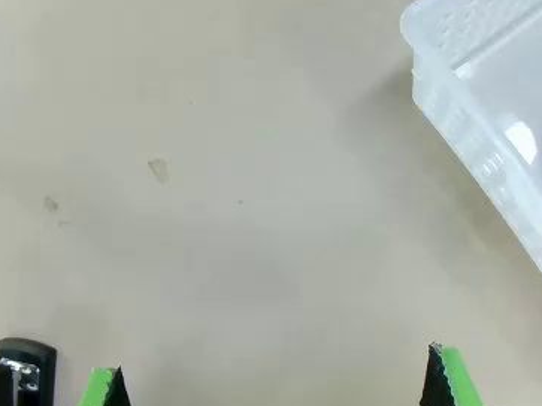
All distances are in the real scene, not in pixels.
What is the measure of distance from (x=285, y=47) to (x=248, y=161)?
0.200ft

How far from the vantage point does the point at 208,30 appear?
266mm

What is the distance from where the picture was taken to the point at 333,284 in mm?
241

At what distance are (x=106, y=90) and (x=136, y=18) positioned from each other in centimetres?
4.3

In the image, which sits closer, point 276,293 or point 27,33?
point 276,293

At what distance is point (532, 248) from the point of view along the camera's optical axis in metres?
0.222

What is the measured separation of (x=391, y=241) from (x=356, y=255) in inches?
0.70

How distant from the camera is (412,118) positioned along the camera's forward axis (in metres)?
0.248

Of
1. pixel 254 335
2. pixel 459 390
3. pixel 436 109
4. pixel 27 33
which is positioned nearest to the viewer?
pixel 459 390

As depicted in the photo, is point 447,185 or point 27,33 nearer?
point 447,185

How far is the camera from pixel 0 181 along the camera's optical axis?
10.48 inches

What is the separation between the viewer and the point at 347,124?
25.1cm

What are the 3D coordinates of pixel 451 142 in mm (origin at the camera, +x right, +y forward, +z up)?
(80, 229, 27)

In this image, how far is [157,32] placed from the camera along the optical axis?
269 millimetres

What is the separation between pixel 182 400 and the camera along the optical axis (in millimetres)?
240

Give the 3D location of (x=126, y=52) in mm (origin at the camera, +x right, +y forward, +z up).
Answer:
(-75, 269, 79)

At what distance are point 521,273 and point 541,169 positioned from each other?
5.0cm

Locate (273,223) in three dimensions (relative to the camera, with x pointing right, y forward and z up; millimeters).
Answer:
(1, 248, -9)

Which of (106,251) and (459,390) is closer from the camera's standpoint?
(459,390)

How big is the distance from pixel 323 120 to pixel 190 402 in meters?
0.147

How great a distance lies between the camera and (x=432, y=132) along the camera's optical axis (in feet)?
0.809

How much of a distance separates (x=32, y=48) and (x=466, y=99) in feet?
0.758

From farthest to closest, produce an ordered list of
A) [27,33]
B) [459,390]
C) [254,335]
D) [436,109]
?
[27,33], [254,335], [436,109], [459,390]
